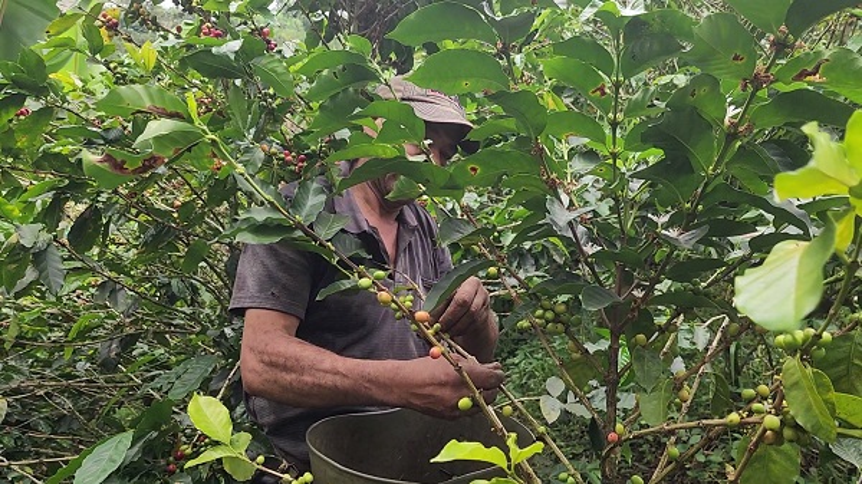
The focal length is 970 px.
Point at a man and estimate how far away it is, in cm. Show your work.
Location: (354, 325)
Edges: (279, 454), (466, 118)
Apparent size = sqrt((466 - 279)**2 + (454 - 118)**2) = 385 px
Actual size ~ 66.5 cm
Depth = focal length * actual size / apparent size = 970 * 66.5 / 385 = 167.5 cm
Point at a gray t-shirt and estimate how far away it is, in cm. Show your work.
Location: (336, 310)
Edges: (253, 417), (417, 204)
Apparent size = sqrt((417 - 253)**2 + (417 - 204)**2) = 269 px
Actual size ~ 49.2 cm
Depth = focal length * actual size / apparent size = 970 * 49.2 / 269 = 177.4 cm
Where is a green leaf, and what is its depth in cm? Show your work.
Location: (786, 282)
Edges: (752, 319), (833, 226)
Apparent size = sqrt((833 - 752)**2 + (319 - 226)**2) = 123 px
Actual size ~ 10.5 cm
Depth = focal length * actual size / apparent size = 970 * 10.5 / 123 = 82.8 cm
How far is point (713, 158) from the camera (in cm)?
117.6
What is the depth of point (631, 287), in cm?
132.3
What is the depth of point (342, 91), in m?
1.403
